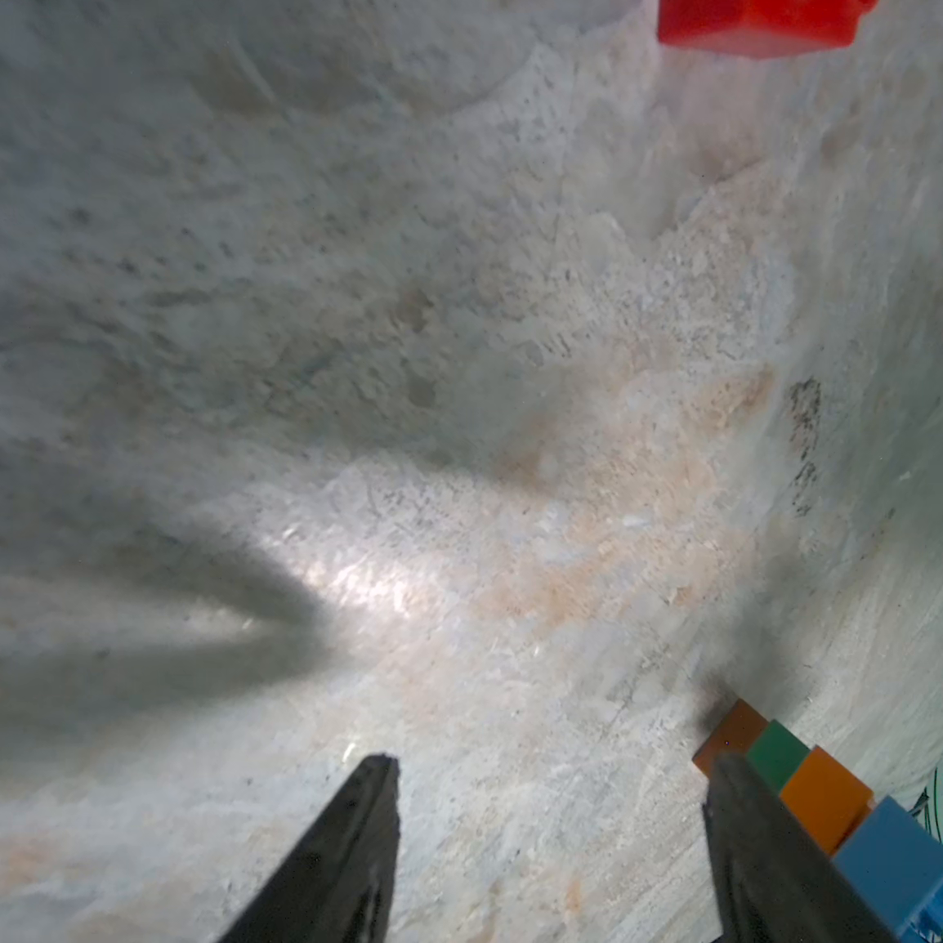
What translation, sideways and vertical only, points the jaws at the red square lego brick near <734, 8>?
Answer:
2.8 cm to the right, then 10.9 cm up
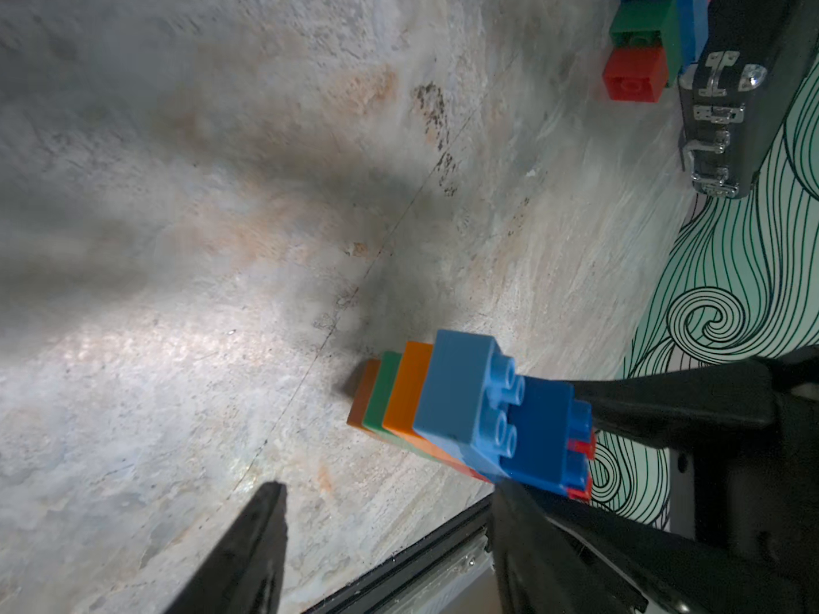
What translation, sideways and vertical only, points the jaws at the green lego brick near <646, 21>?
Answer:
16.3 cm to the right, then 11.3 cm up
